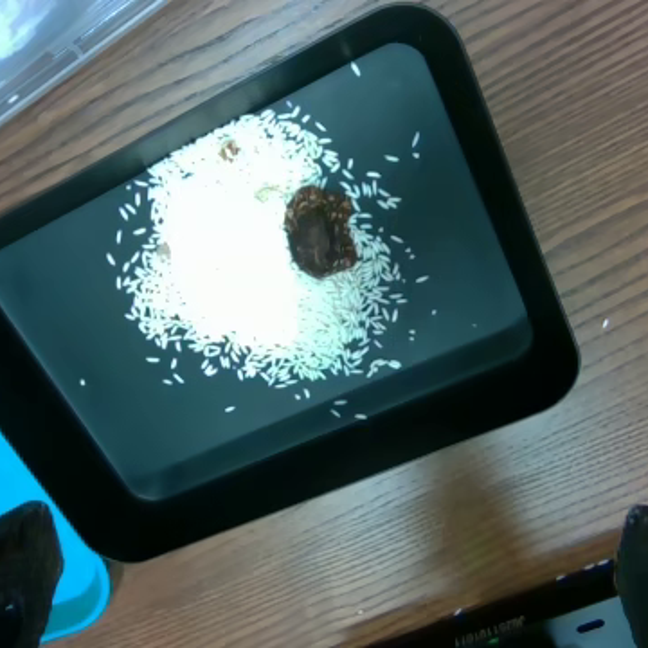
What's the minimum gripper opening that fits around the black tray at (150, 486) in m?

Around 0.198m across.

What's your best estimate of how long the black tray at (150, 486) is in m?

I'd say 0.280m.

